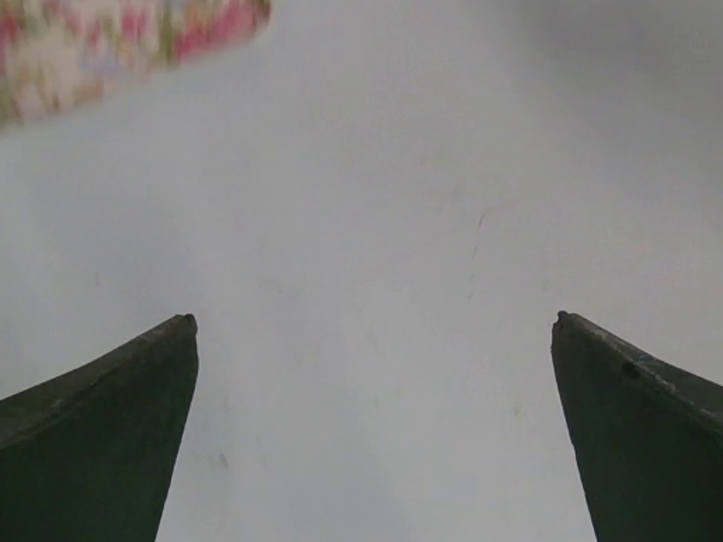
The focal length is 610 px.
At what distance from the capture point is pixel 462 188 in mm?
376

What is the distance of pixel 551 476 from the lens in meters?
0.351

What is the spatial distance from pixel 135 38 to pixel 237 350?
0.672 feet

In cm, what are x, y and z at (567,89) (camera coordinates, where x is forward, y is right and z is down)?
(39.1, 13.7, -12.0)

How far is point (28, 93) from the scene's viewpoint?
36.7 cm

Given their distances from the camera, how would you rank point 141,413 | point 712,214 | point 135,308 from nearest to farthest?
point 141,413, point 135,308, point 712,214

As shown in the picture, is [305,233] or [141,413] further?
[305,233]

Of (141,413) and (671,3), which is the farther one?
(671,3)

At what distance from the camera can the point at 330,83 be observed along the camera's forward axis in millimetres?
382

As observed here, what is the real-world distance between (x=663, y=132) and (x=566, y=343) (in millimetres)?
315

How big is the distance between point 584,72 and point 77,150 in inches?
12.86

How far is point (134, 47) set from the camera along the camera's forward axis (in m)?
0.376

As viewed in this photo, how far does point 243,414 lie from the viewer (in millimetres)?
348

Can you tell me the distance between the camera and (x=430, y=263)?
1.205ft

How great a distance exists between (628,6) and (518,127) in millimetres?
123

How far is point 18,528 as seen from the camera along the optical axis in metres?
0.078

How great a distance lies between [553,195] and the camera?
37.9 cm

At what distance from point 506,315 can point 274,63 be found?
21.4 centimetres

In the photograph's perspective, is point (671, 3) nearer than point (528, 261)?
No

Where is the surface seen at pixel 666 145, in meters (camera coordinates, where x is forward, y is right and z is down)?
(0.388, 0.201, -0.083)

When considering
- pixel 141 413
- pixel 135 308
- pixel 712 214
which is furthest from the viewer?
pixel 712 214

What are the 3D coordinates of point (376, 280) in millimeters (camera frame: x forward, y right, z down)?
(364, 10, 5)

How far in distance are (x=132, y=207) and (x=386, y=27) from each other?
19.7 cm
